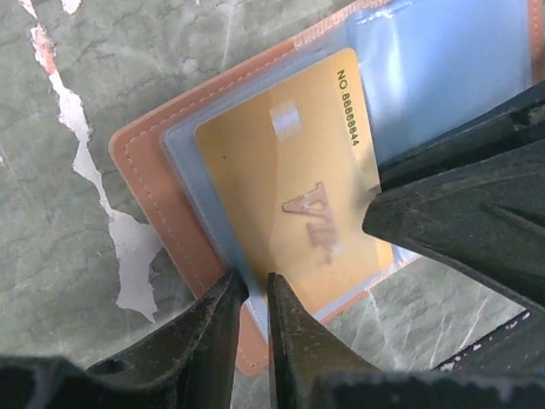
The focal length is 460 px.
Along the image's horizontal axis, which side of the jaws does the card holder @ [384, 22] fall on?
Right.
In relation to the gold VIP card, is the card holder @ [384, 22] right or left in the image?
Right.
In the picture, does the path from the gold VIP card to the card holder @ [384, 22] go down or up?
Up.
